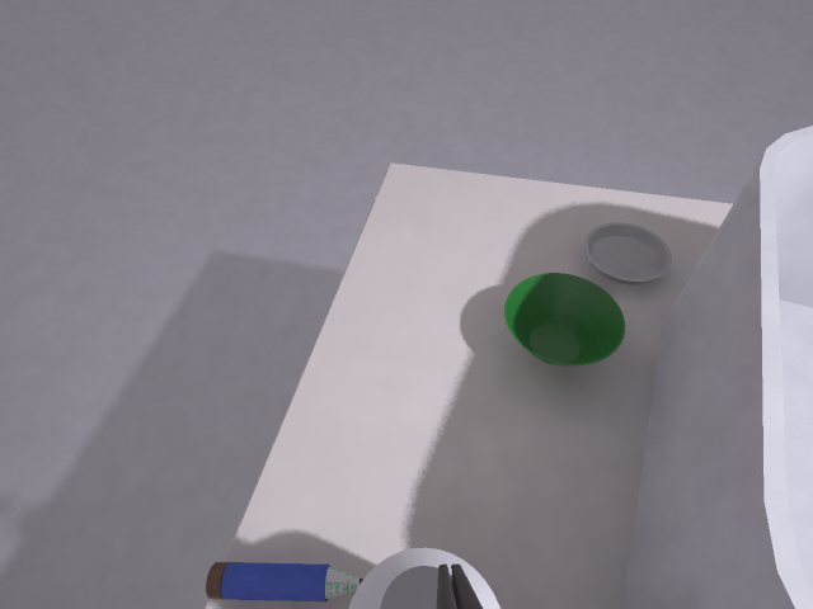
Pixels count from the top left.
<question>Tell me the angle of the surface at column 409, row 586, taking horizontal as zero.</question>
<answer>0°</answer>
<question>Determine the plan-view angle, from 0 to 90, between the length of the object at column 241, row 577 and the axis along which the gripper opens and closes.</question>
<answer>2°</answer>
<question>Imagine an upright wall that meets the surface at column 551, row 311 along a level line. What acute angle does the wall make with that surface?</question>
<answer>34°</answer>
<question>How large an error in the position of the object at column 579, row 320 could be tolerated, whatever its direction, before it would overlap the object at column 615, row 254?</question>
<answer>5 cm</answer>
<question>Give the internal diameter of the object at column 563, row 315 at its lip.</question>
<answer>8 cm</answer>
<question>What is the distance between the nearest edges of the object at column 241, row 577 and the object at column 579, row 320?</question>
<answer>17 cm</answer>
